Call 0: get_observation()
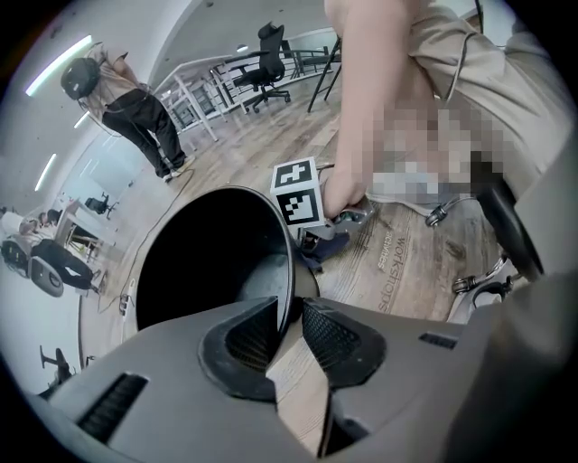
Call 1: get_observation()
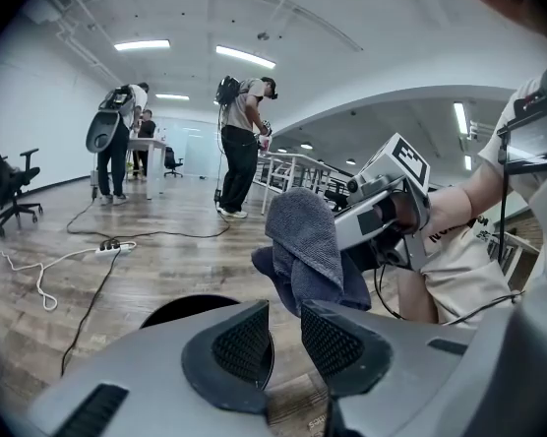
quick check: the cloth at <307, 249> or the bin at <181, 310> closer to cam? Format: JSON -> {"estimate": "cloth"}
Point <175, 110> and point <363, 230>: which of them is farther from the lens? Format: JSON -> {"estimate": "point <175, 110>"}
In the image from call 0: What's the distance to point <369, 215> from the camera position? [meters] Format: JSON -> {"estimate_m": 0.213}
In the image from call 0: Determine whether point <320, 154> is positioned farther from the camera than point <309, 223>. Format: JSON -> {"estimate": true}
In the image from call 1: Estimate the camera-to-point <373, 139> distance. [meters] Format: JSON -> {"estimate_m": 3.582}
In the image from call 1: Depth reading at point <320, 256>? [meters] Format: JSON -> {"estimate_m": 0.104}
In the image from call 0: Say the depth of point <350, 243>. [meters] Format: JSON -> {"estimate_m": 0.345}
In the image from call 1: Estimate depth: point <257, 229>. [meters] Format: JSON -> {"estimate_m": 1.356}
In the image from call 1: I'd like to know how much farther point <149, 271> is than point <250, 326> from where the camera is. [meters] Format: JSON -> {"estimate_m": 0.504}
